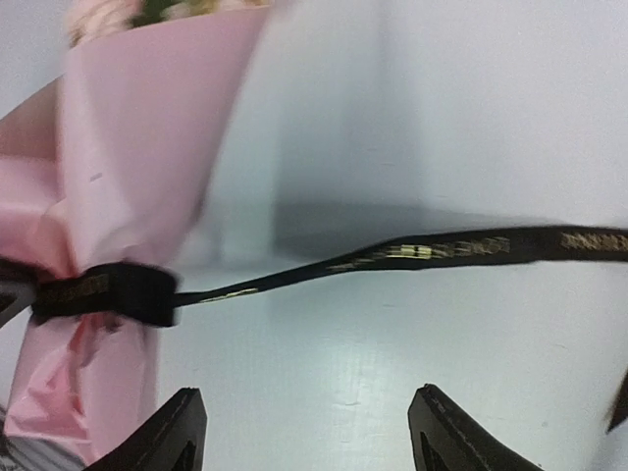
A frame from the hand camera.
I need to move sideways to line up with the pink paper at pixel [147, 97], and the move is 3.5 inches left.
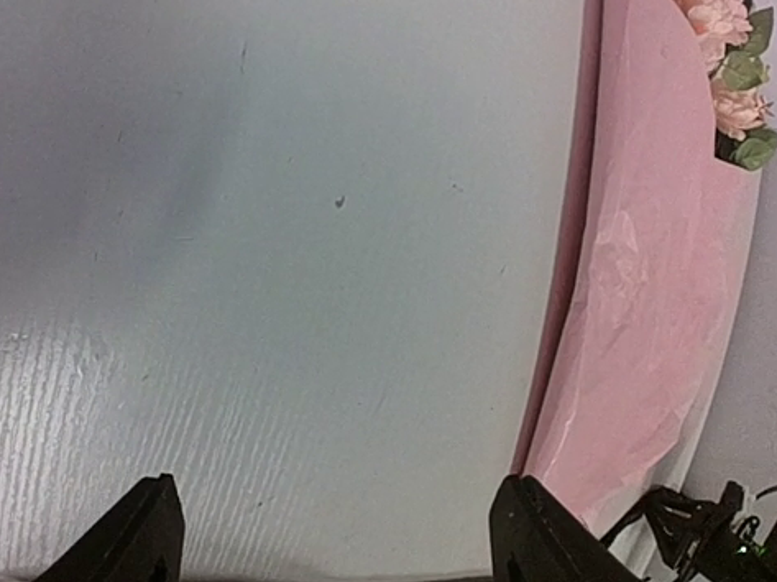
I need to move sideways to line up with the pink paper at pixel [648, 324], and the move is 7.7 inches right.
